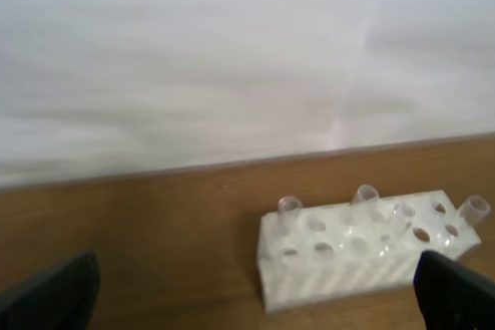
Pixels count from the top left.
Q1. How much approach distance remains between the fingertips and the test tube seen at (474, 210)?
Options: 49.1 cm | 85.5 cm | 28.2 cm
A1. 28.2 cm

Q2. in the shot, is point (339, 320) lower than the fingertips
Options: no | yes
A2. yes

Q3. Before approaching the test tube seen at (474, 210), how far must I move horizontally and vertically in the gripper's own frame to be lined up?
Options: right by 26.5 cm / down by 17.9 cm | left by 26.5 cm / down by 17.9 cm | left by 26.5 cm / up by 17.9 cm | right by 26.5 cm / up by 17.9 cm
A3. right by 26.5 cm / down by 17.9 cm

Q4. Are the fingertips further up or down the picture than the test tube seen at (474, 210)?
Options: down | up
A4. down

